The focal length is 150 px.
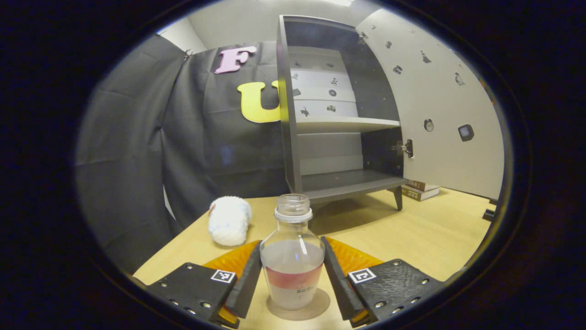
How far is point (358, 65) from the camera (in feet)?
1.67

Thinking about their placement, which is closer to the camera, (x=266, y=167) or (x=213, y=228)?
(x=213, y=228)

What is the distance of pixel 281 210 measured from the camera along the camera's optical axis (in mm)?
109

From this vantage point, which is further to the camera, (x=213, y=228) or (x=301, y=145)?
(x=301, y=145)

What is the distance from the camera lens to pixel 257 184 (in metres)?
0.80

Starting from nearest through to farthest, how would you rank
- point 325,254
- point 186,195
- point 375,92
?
point 325,254 < point 375,92 < point 186,195

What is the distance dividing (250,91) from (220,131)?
32.8cm

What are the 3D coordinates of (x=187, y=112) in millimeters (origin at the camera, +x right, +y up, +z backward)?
(-665, 388, -685)

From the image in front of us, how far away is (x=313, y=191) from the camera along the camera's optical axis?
1.332 ft

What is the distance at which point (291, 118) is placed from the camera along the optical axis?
1.048 feet

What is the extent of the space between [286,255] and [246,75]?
1054mm

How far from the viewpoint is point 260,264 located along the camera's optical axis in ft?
0.34

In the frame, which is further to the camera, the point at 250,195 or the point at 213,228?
the point at 250,195

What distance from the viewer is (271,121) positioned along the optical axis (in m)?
0.76

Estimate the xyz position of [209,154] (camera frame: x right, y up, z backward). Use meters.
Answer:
(-0.478, 0.082, -0.744)

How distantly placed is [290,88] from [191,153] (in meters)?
0.74

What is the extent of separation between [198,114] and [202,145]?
22.4cm

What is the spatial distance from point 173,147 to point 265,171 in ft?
2.04

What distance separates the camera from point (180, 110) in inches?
26.41

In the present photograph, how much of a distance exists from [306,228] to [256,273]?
2.55 inches

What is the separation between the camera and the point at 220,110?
73.3 cm

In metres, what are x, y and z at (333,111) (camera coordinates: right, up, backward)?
(0.195, 0.300, -0.636)

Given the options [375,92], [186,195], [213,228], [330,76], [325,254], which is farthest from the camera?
[186,195]
